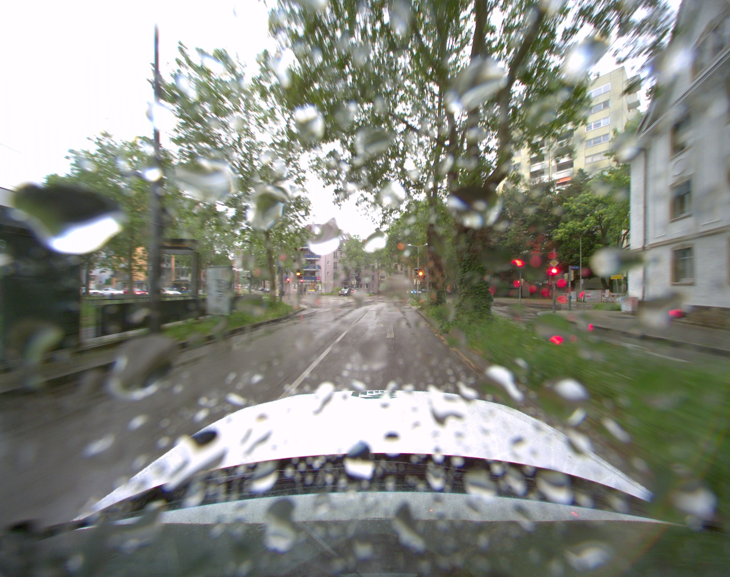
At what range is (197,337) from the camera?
26.0 feet

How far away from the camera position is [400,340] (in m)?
8.16

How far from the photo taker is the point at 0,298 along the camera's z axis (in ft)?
15.1

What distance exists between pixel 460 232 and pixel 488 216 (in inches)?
42.3

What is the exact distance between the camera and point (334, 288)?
65.6 m

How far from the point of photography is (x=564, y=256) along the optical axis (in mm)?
36421

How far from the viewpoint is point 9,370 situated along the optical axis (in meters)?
4.44

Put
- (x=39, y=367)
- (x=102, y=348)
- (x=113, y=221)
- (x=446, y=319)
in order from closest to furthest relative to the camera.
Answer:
(x=39, y=367), (x=102, y=348), (x=446, y=319), (x=113, y=221)

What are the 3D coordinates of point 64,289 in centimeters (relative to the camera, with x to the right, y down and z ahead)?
(-615, 5, 549)

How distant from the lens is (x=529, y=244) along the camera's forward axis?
131 ft

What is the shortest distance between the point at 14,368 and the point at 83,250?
8.35 feet

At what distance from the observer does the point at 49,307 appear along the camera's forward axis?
524 centimetres

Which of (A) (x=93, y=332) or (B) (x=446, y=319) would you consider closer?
(A) (x=93, y=332)

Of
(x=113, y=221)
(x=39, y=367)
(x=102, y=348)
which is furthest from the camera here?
(x=113, y=221)

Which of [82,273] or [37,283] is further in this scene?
[82,273]

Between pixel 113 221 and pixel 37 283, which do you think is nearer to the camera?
pixel 37 283

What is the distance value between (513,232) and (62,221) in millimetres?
48342

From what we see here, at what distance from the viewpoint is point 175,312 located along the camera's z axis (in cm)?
926

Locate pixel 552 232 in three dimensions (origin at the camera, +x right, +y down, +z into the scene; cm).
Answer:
(2689, -792, 4018)

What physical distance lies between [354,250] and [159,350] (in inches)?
2420

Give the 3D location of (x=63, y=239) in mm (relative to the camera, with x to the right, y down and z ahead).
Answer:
(-6640, -1008, 5914)

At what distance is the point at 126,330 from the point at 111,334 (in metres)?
0.41

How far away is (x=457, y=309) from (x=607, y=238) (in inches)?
1610
